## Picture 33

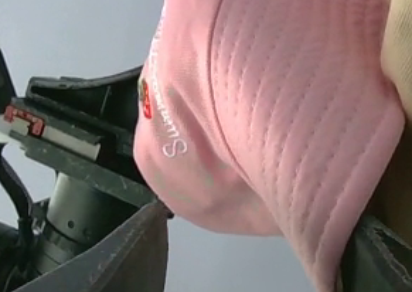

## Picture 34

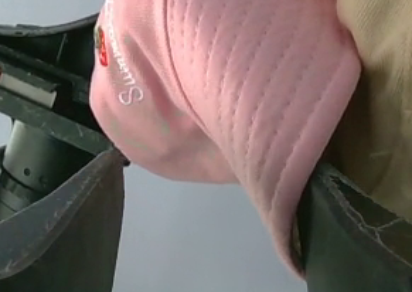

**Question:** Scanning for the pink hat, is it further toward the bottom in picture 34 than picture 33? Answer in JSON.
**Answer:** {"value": "no"}

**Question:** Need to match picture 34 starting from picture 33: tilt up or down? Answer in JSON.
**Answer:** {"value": "down"}

